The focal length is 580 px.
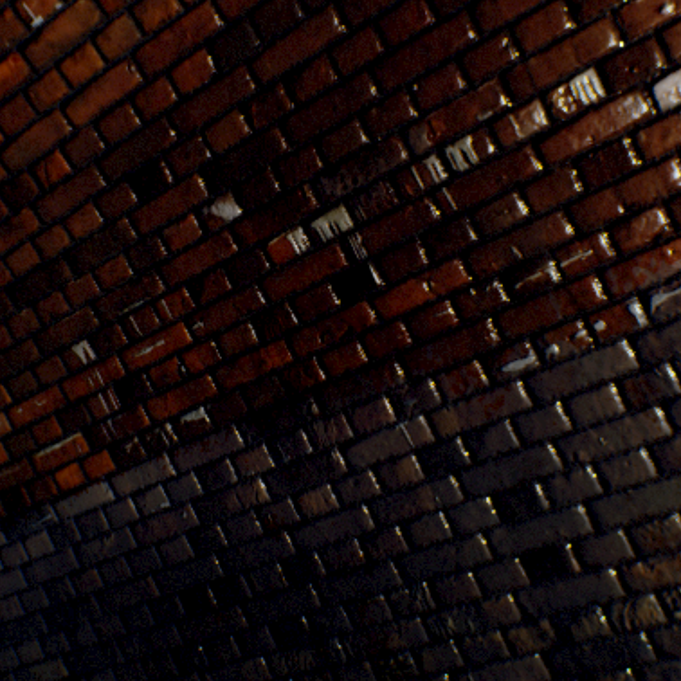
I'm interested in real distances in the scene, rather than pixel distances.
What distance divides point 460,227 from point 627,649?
1.22 meters

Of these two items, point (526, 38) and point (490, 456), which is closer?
point (526, 38)

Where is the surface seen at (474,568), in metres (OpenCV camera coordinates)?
(0.37, 0.64, 1.77)

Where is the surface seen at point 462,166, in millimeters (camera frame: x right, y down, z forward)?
(312, -465, 1527)

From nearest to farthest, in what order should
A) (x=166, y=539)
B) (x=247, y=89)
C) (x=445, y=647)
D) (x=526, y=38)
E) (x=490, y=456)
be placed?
(x=526, y=38) < (x=247, y=89) < (x=490, y=456) < (x=445, y=647) < (x=166, y=539)

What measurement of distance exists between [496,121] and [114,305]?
127cm

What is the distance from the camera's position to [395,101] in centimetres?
150

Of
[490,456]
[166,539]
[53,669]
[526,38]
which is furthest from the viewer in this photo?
[53,669]

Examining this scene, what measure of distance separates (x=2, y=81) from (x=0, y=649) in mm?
2135

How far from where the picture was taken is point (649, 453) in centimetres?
161

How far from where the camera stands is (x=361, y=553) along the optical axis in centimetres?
184

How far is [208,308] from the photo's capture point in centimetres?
177

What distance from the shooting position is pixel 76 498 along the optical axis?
6.69 feet

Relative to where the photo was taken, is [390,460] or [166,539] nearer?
[390,460]

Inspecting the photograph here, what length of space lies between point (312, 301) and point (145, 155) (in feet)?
2.19

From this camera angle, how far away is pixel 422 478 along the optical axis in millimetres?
1749

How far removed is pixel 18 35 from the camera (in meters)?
1.49

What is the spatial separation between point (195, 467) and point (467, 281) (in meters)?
1.05

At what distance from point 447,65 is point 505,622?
1.55m

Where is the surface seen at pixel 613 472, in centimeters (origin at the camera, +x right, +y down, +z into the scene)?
(70, 34, 164)

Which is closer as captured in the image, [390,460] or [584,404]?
[584,404]

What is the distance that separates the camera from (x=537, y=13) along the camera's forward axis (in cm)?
140

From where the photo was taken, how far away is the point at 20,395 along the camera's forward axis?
198cm
